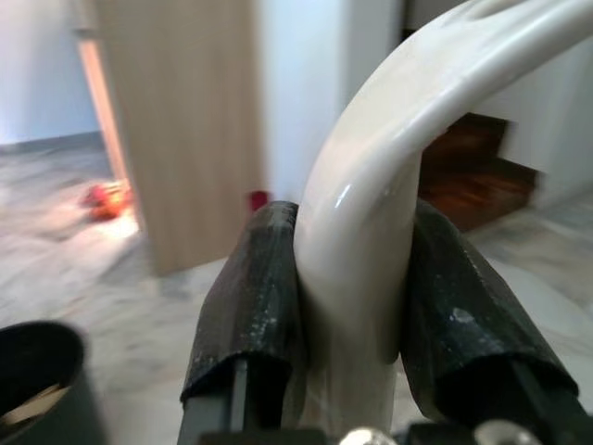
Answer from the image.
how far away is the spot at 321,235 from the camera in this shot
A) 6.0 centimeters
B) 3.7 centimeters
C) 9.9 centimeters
A) 6.0 centimeters

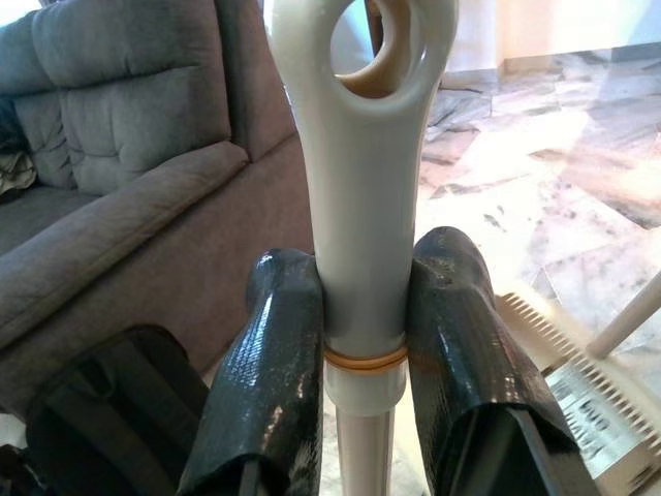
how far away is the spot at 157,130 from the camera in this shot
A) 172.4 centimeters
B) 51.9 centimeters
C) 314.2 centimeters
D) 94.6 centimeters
D) 94.6 centimeters

